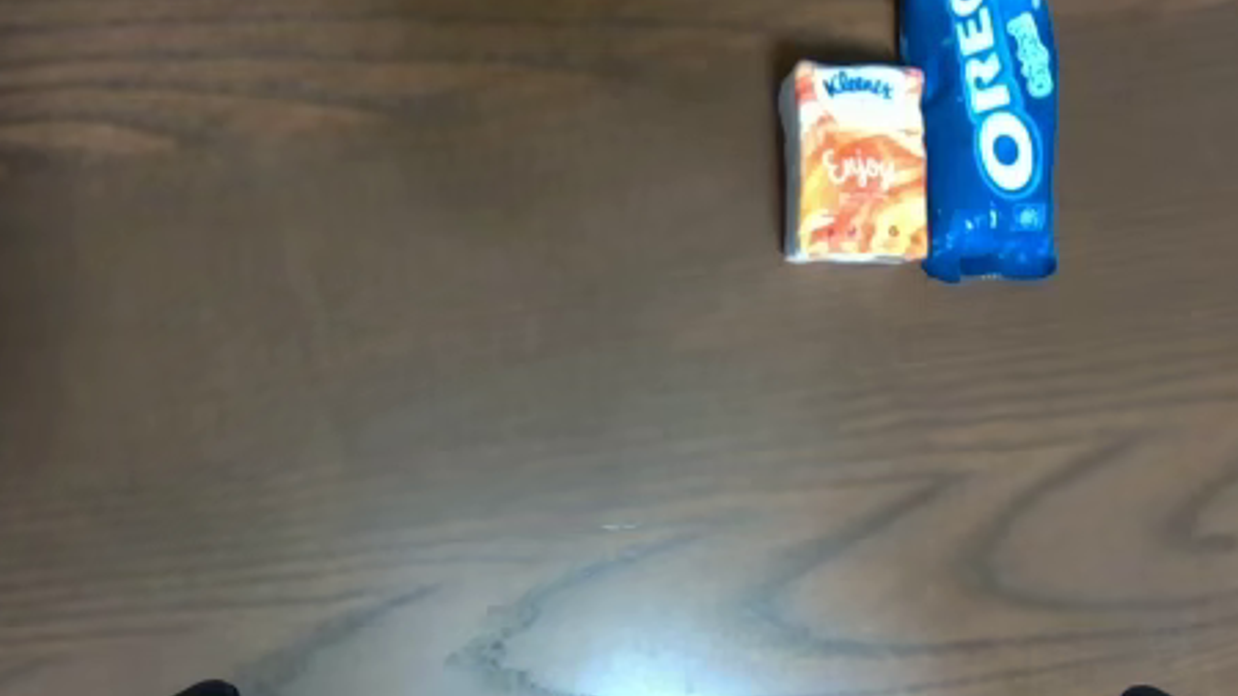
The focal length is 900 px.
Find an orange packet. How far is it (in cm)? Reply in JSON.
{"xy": [848, 105], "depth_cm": 33.7}
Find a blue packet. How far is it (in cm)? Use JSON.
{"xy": [978, 31], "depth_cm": 33.9}
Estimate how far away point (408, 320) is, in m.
0.346
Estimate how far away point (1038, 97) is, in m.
0.342
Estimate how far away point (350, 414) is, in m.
0.344
